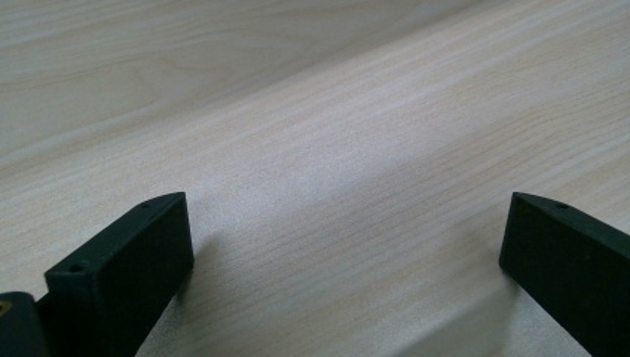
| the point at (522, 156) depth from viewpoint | 14.8 cm. |
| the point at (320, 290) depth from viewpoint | 12.3 cm. |
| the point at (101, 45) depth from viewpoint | 18.1 cm. |
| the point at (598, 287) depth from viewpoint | 6.8 cm. |
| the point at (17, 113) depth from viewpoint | 16.0 cm. |
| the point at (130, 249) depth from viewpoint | 6.8 cm. |
